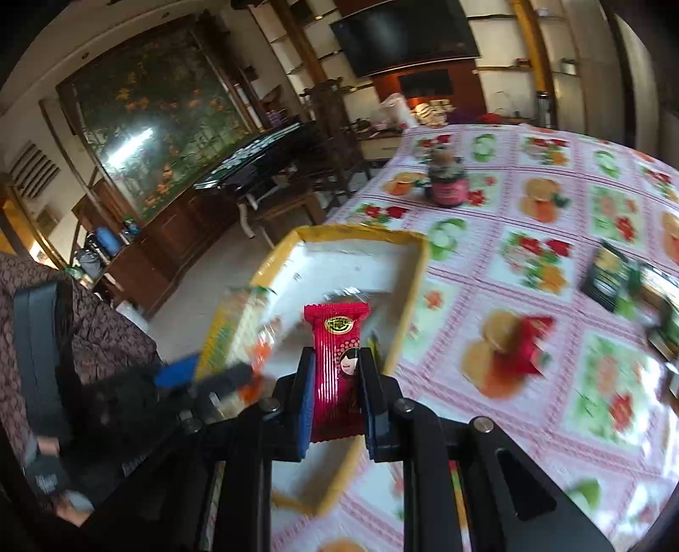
<question>Could you tell me how far apart the red candy bar seen at column 338, row 361 and the red packet seen at column 526, row 344 really are in centimeters? Leave out the unit.</question>
<answer>16.7</answer>
<question>How far into the scene is the red candy bar seen at column 338, row 361, counting from the camera in centimeters? Leave out the unit.</question>
<answer>11.1</answer>
<question>Estimate depth: the red packet seen at column 526, row 344. Measure in centimeters. Leave out the unit.</question>
<answer>16.9</answer>
<question>How far back from the lens is point column 301, row 83 in centimeters? Leave out the unit.</question>
<answer>232.6</answer>
